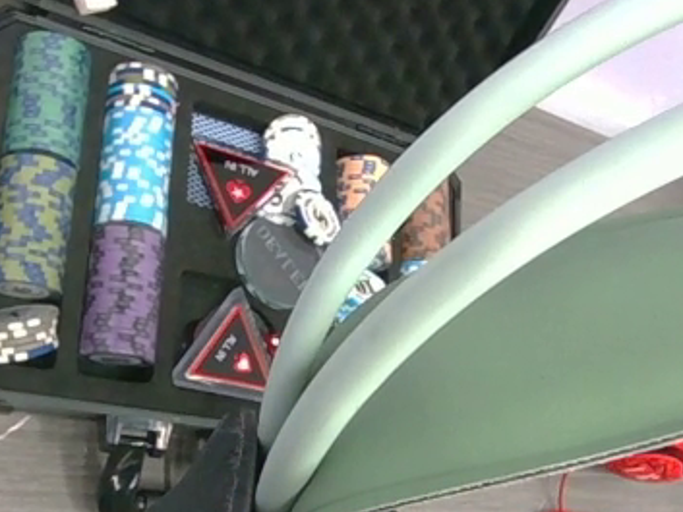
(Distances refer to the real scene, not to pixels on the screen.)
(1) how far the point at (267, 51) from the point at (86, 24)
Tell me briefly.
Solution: I'd say 11.7 cm.
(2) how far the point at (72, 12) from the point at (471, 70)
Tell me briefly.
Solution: I'd say 27.2 cm.
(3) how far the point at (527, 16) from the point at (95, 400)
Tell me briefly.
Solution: I'd say 38.2 cm.
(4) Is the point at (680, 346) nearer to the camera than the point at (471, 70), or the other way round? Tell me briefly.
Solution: The point at (680, 346) is in front.
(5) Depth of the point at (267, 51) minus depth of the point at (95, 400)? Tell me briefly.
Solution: It's 12.2 cm farther away.
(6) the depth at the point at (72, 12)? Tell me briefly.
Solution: Depth: 45.9 cm.
